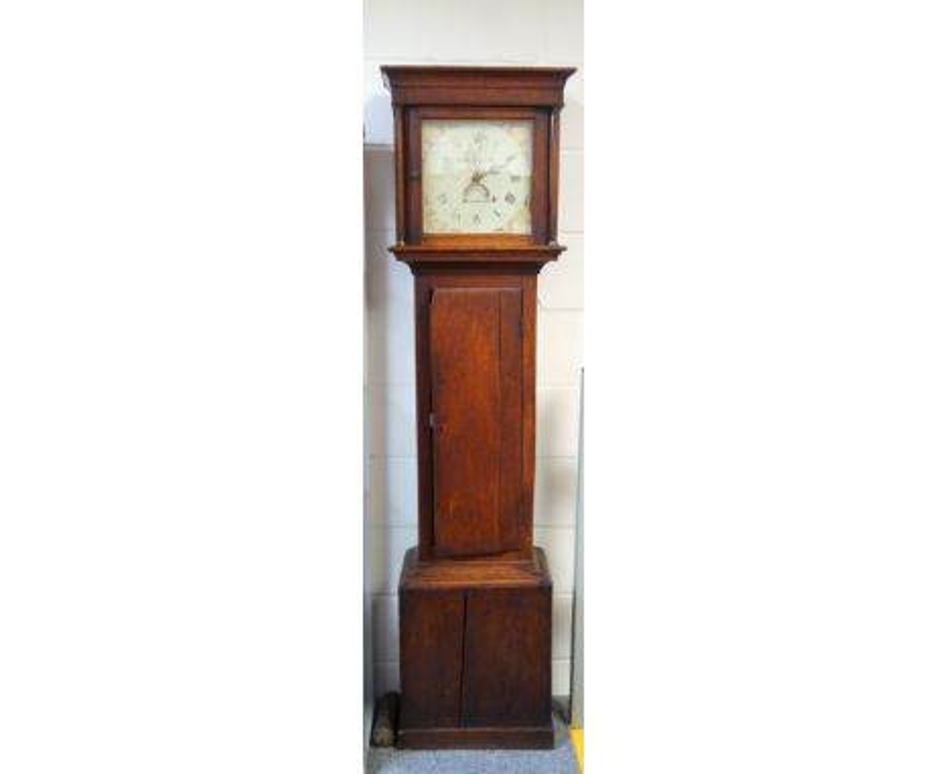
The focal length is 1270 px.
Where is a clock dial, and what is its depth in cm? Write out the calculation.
Pixel: (477, 175)
Edges: (469, 231), (483, 120)
Apparent size = √((483 − 469)² + (231 − 120)²) = 112 px
Physical size ≈ 31.3 cm
Depth = focal length × physical size ÷ apparent size = 1270 × 31.3 ÷ 112 = 354.9 cm
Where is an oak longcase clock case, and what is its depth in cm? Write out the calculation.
Pixel: (475, 396)
Edges: (475, 67), (475, 742)
Apparent size = 742 − 67 = 675 px
Physical size ≈ 189.0 cm
Depth = focal length × physical size ÷ apparent size = 1270 × 189.0 ÷ 675 = 355.6 cm
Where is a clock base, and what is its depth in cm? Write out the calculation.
Pixel: (475, 655)
Edges: (475, 560), (475, 748)
Apparent size = 748 − 560 = 188 px
Physical size ≈ 53.5 cm
Depth = focal length × physical size ÷ apparent size = 1270 × 53.5 ÷ 188 = 361.4 cm
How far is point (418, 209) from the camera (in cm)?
353.5
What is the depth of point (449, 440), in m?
3.575
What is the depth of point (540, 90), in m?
3.497
